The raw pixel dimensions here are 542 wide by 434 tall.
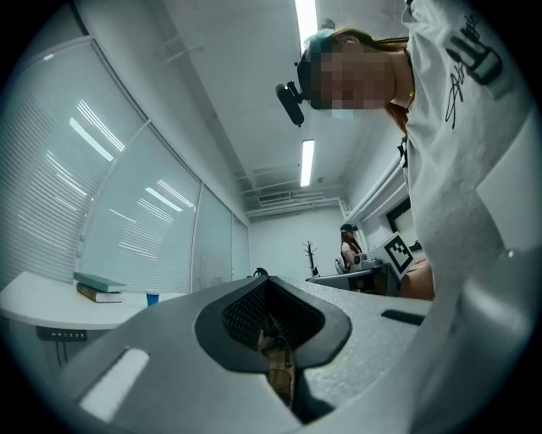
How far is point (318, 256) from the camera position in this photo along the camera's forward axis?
3255 mm

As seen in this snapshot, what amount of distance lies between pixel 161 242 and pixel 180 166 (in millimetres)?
961

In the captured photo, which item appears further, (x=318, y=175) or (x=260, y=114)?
(x=318, y=175)

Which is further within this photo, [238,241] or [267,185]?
[267,185]

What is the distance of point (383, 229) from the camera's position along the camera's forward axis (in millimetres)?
2277

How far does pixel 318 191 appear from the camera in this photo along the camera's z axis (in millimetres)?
3702

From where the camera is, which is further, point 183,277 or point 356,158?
point 356,158

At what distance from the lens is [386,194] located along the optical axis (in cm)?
186.3

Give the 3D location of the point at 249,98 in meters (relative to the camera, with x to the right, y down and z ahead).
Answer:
(-0.312, -1.841, 1.652)

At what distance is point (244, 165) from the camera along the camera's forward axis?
9.739ft

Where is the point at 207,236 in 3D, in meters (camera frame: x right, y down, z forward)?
(-0.890, 0.371, 1.740)

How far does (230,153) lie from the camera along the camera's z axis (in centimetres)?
273.1

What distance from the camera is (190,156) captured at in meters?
1.554

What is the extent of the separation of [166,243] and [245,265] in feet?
7.462

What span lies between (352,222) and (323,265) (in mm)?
1464

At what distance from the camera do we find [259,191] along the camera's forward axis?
12.754 ft

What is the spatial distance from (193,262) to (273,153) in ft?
8.487
